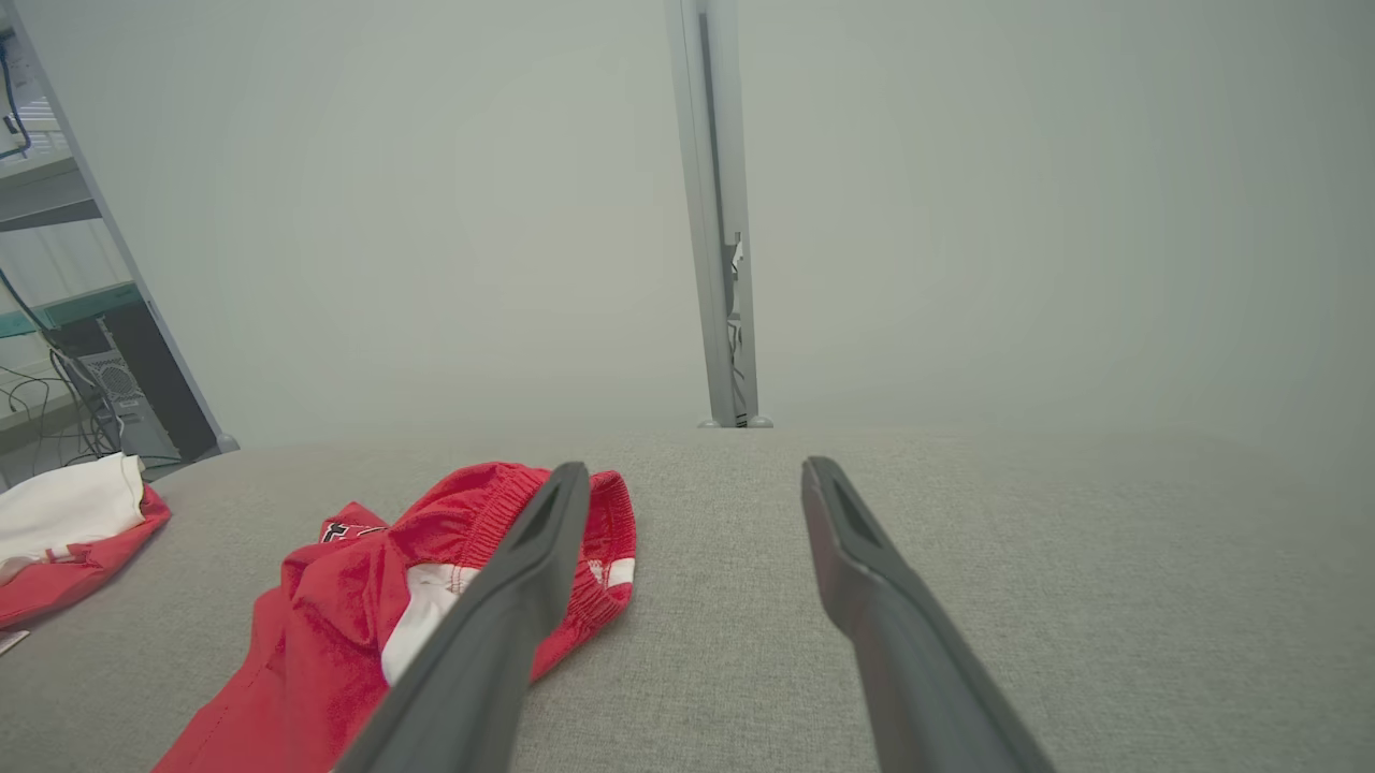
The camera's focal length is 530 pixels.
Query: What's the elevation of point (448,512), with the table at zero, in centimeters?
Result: ~7.3 centimeters.
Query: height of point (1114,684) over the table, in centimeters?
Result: ~0.0 centimeters.
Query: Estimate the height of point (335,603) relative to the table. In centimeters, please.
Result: ~5.5 centimeters.
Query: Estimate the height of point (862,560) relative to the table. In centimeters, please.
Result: ~14.6 centimeters.
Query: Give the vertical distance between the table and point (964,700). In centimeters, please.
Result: ~14.4 centimeters.
